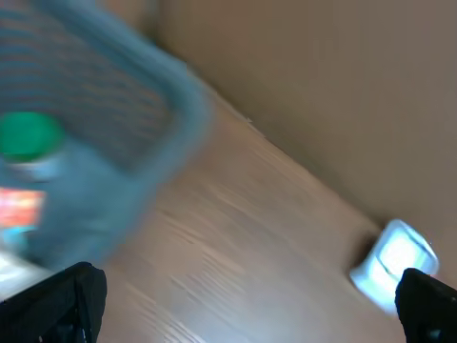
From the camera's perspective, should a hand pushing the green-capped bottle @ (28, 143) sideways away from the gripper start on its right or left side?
right
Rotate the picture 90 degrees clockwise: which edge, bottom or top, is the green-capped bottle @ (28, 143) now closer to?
top
